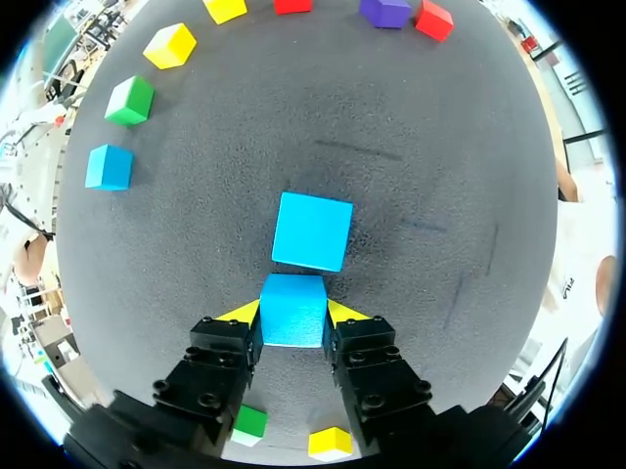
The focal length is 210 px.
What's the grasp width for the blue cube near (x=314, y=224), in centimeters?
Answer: About 2.9 centimeters.
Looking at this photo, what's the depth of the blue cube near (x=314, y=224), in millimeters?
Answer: About 84 millimeters.
